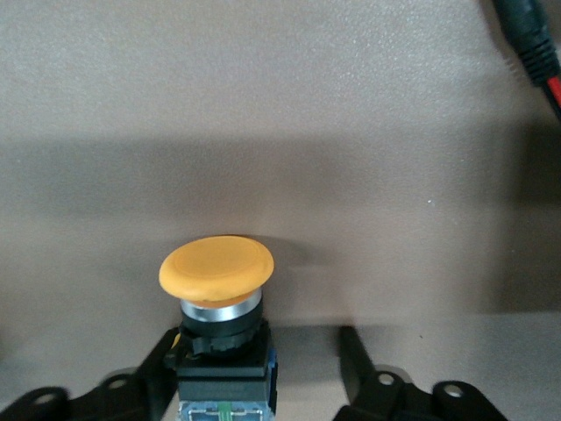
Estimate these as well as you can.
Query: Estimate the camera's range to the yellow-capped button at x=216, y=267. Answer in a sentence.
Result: The distance from the camera to the yellow-capped button at x=216, y=267 is 4.5 inches.
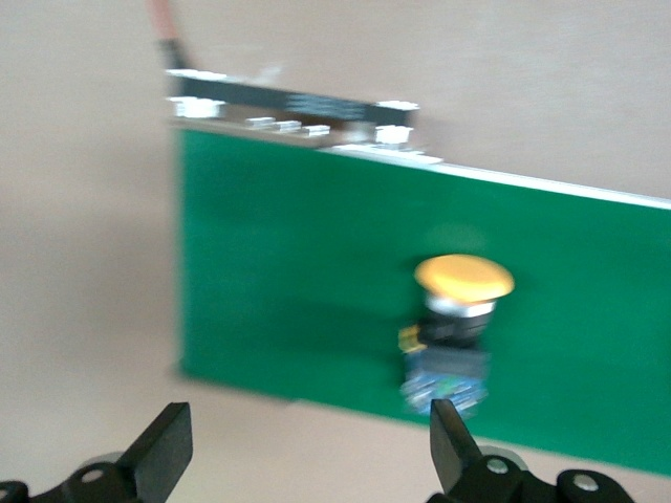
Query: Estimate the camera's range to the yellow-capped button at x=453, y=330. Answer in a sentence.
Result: The distance from the camera to the yellow-capped button at x=453, y=330 is 8.3 inches.
